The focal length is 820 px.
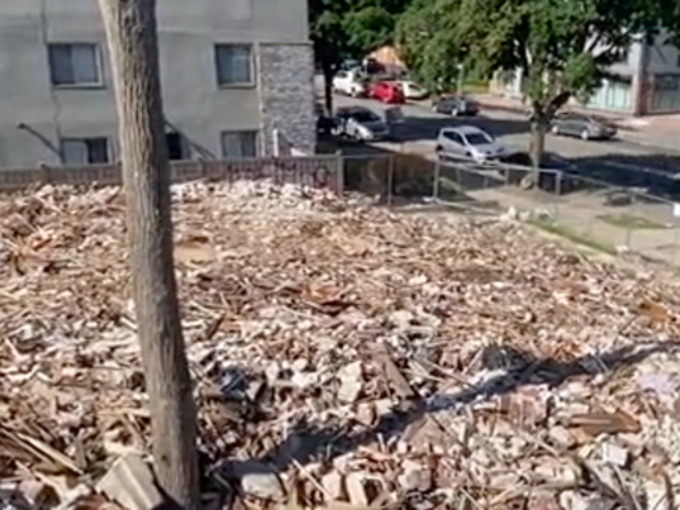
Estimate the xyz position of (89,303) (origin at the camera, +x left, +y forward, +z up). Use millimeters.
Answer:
(2865, 9943, -587)

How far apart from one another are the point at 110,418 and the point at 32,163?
1916 centimetres

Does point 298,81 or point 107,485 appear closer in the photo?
point 107,485

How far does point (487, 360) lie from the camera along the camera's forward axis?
8.57 meters

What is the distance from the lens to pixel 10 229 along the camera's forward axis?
14.5 meters

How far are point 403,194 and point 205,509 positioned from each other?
19072 millimetres

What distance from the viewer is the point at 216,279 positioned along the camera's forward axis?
11.2 meters

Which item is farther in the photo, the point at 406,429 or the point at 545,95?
the point at 545,95

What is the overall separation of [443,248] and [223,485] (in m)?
8.90

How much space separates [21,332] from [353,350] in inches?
132

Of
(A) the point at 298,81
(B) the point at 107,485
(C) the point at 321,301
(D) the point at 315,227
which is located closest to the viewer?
(B) the point at 107,485

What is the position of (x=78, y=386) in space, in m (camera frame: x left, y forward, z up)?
(2.26, 7.43, -1.17)

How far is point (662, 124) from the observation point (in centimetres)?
4308

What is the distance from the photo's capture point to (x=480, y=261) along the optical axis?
1388 centimetres

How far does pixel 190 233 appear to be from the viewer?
14676 millimetres

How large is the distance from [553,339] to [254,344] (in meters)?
3.63

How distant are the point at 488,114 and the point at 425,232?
33.2 meters

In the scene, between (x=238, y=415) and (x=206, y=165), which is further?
(x=206, y=165)

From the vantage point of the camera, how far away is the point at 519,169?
26.9m

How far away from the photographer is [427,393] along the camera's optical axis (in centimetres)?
780

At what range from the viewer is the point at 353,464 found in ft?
21.5

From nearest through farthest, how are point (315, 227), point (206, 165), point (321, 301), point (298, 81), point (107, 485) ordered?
point (107, 485), point (321, 301), point (315, 227), point (206, 165), point (298, 81)

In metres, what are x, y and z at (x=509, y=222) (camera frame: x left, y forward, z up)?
(-4.23, 20.04, 0.80)
